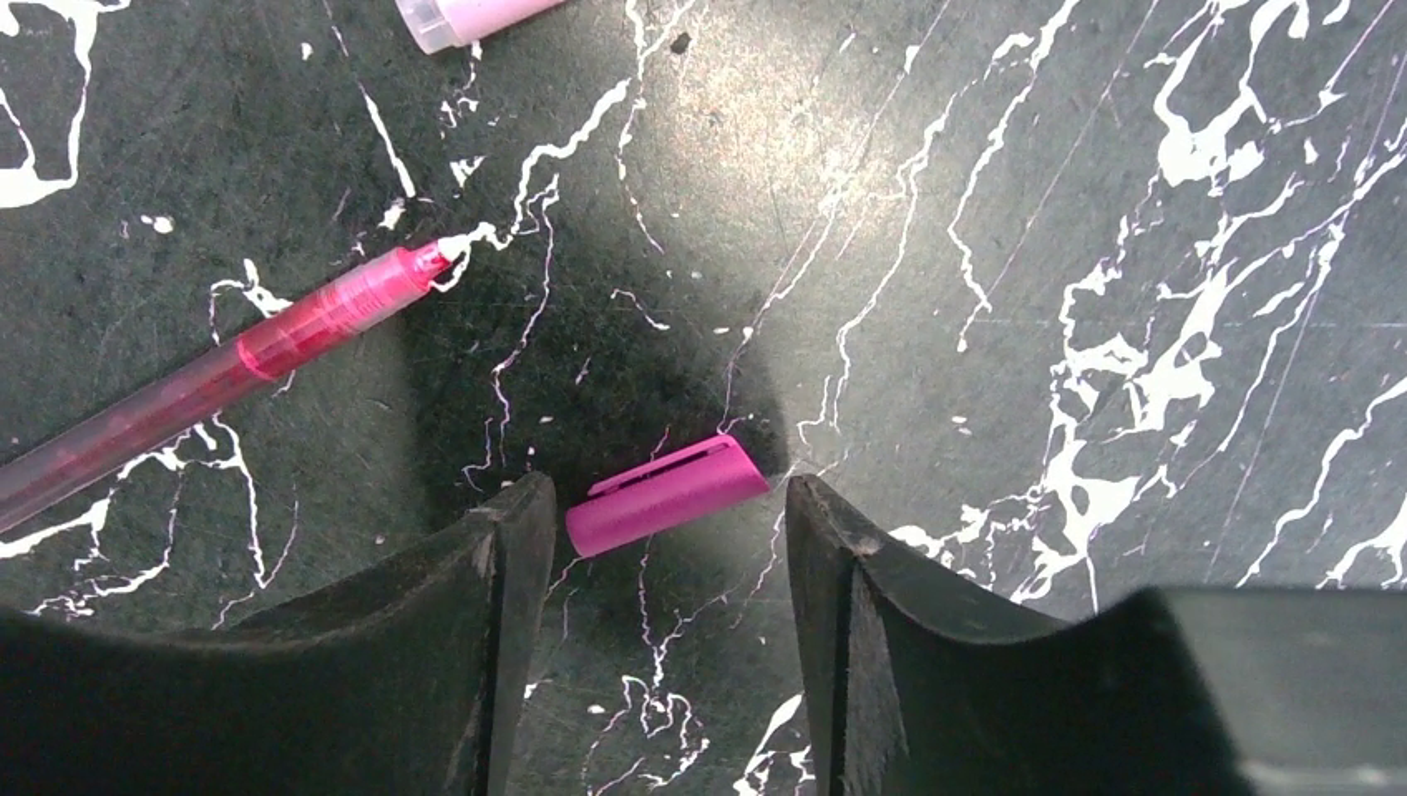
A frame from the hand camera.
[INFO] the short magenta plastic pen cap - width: 0.6 in.
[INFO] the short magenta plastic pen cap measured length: 1.6 in.
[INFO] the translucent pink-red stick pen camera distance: 4.9 in.
